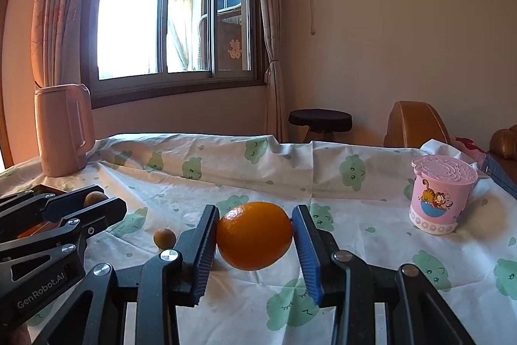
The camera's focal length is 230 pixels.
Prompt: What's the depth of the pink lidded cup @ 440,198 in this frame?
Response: Approximately 21.1 centimeters

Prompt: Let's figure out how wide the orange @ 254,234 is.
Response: Approximately 3.7 centimeters

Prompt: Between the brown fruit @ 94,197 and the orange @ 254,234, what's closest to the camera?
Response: The orange

